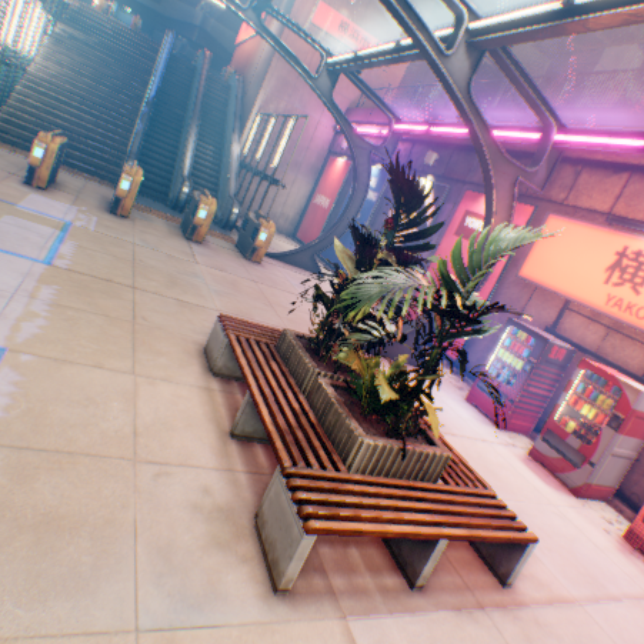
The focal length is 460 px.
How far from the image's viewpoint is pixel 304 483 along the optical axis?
381cm

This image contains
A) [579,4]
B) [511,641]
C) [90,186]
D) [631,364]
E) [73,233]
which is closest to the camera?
[511,641]

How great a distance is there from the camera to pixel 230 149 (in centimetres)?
2020

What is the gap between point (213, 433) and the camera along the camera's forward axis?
503 centimetres

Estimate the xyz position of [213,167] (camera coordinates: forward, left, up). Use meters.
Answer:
(20.20, 4.87, 7.04)

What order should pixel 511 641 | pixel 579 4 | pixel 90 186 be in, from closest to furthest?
1. pixel 511 641
2. pixel 579 4
3. pixel 90 186

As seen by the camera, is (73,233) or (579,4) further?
(73,233)

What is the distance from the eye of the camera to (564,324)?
961 centimetres

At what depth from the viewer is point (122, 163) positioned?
1691 centimetres

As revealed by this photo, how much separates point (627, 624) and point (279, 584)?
4.06m

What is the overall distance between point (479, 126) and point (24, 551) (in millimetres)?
9423

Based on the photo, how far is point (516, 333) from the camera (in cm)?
959

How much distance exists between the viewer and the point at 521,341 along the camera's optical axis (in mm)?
9316

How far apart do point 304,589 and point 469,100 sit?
8.59 m

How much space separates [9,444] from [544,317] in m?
9.81

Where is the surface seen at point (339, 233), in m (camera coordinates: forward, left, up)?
(16.56, -0.66, 3.32)

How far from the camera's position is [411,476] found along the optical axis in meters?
4.69

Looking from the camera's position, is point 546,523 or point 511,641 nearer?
point 511,641

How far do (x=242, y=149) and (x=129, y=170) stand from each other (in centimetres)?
1050

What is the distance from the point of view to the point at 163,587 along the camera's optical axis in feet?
10.5

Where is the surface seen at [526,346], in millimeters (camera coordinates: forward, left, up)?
(9930, -4461, -484)

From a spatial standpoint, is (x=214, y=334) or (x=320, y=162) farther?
(x=320, y=162)

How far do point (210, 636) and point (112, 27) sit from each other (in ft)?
84.0
